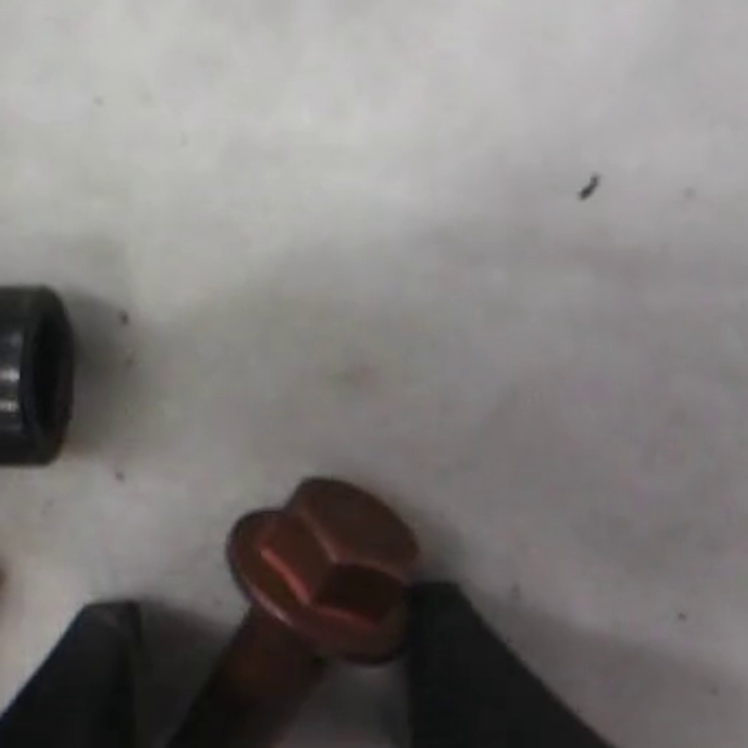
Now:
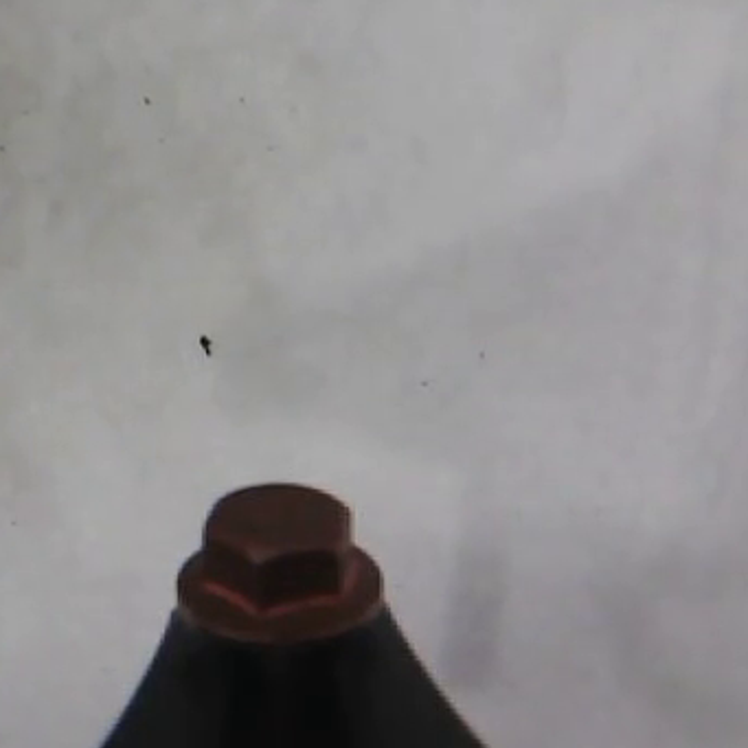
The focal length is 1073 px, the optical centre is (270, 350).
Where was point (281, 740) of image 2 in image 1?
moved
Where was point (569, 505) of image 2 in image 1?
out of view
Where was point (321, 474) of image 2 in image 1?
out of view
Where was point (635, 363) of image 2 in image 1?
out of view
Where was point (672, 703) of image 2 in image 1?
out of view
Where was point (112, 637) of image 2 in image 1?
out of view
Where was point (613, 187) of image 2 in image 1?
out of view
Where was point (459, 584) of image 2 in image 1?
out of view
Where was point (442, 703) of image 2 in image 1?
on the gripper
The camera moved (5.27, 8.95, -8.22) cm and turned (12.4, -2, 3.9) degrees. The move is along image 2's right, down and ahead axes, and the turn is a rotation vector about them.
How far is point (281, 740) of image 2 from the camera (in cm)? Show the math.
Match in image 1: it moved, so can't triangulate
Depth ~ 10.0 cm
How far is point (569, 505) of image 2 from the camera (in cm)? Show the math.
Match in image 1: out of view, so can't triangulate
Depth ~ 19.0 cm
